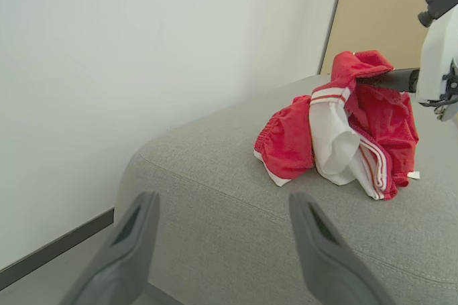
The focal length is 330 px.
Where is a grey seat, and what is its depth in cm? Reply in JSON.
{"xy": [226, 275], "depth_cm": 48.0}
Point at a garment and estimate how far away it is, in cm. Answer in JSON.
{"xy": [342, 132], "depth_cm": 41.5}
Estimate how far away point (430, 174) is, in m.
0.552
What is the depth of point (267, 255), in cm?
44.0
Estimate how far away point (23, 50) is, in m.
0.572
